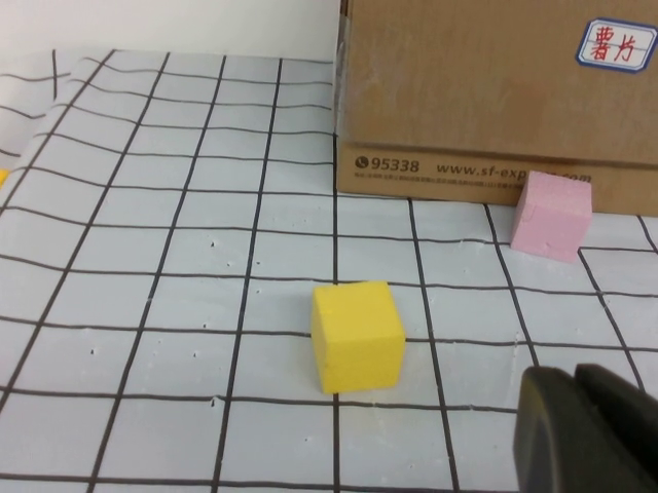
For my depth test, please say which of the yellow cube at (357, 335) and the surface at (58, 143) is the farther object.
=> The surface at (58, 143), by depth.
depth of the surface at (621, 142)
=> Roughly 372mm.
How far away does the surface at (589, 36) sit from the point where this was shot?
=> Roughly 330mm from the viewpoint.
From where this photo was taken, how far away is the pink cube at (552, 215)?
=> 363mm.
Depth estimate for the surface at (448, 471), please.
=> Somewhere near 271mm.
